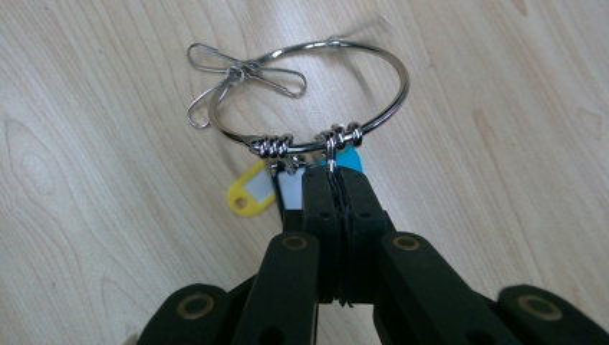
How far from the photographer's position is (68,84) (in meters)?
0.163

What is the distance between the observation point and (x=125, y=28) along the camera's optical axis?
16.5cm

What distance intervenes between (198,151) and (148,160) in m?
0.027

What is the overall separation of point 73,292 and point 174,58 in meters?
0.134

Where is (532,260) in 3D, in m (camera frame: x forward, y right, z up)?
(0.176, 0.130, -0.050)

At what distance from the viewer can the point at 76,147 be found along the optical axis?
16.2 centimetres

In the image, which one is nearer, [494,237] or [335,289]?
[335,289]

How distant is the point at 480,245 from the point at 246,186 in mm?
135

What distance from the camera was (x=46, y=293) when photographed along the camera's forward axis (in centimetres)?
16.1

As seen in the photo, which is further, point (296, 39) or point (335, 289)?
point (296, 39)

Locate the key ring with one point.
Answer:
(391, 79)

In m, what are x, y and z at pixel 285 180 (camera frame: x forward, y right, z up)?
(0.164, -0.010, -0.004)

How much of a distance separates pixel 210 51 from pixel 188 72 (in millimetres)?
16

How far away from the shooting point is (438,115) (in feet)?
0.571

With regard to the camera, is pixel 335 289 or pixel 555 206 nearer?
pixel 335 289

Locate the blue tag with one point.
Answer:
[352, 160]

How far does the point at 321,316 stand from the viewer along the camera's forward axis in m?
0.170

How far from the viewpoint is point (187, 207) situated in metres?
0.165

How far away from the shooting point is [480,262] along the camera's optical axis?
0.175 meters

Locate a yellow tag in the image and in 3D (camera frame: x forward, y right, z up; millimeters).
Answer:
[252, 194], at (167, -28, -12)
